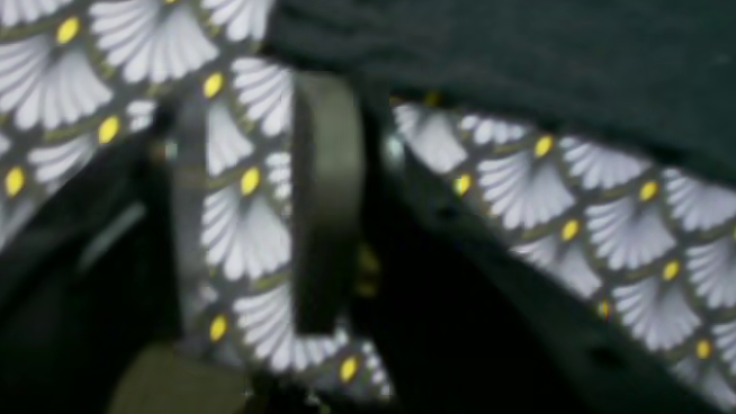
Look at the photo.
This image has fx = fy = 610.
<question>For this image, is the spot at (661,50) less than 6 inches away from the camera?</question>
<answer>No.</answer>
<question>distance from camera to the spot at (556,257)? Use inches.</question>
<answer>7.7 inches.</answer>
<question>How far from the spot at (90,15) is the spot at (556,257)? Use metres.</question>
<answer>0.149 metres.</answer>
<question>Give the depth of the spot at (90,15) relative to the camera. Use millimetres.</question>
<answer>140 millimetres.</answer>
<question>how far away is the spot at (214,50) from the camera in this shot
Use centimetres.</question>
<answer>15.2 centimetres.</answer>
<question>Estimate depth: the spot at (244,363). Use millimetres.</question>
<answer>165 millimetres.</answer>
